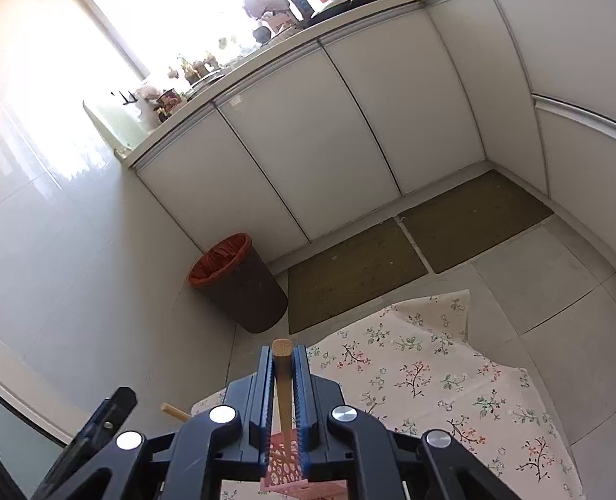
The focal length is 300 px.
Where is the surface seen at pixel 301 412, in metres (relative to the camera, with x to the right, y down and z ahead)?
(-0.001, 0.045, 0.076)

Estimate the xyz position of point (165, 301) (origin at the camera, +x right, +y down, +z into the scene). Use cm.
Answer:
(-45.1, 15.7, 87.0)

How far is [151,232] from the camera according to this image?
953 mm

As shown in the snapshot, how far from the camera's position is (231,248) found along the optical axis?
3.651 feet

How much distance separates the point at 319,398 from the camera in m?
0.083

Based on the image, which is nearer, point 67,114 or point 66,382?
point 66,382

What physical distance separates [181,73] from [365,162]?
43.27 inches

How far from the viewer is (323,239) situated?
121.3 cm

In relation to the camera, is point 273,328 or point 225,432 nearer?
point 225,432

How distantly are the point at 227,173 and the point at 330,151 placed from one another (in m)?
0.368

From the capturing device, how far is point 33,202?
0.527 m

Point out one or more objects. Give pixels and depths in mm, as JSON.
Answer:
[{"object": "basket", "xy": [290, 473], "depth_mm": 284}]

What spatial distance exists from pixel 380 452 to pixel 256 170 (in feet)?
3.445

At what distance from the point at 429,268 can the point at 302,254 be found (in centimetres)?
54.1

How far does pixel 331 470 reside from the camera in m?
0.060

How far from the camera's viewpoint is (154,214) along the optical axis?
3.321 feet

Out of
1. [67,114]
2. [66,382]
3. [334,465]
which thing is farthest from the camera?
[67,114]

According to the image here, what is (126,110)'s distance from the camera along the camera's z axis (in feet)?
3.530
